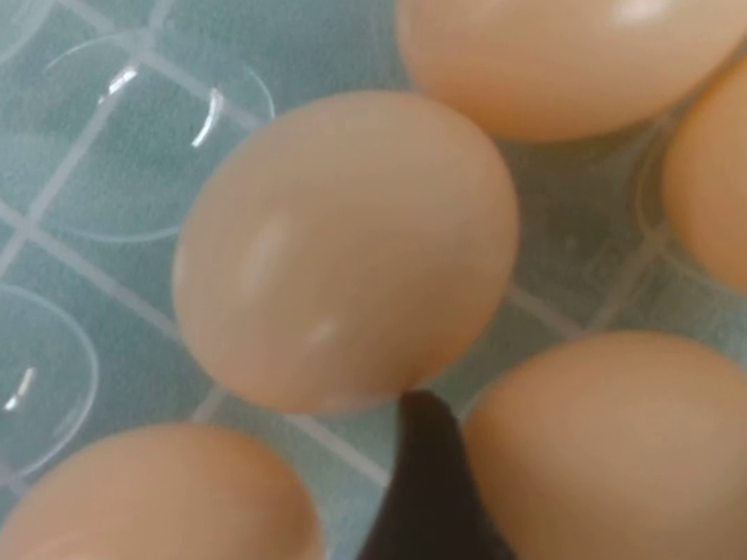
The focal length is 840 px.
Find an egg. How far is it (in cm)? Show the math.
Pixel: (345, 257)
Edge pixels: (186, 340), (504, 164)
Apparent span = sqrt((504 - 186)^2 + (340 - 164)^2) = 363 px
True span: about 5.4 cm
Distance = focal length * true span / apparent span = 840 * 5.4 / 363 = 12.5 cm
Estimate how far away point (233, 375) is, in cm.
12.4
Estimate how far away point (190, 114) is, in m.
0.158
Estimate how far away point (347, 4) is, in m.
0.155
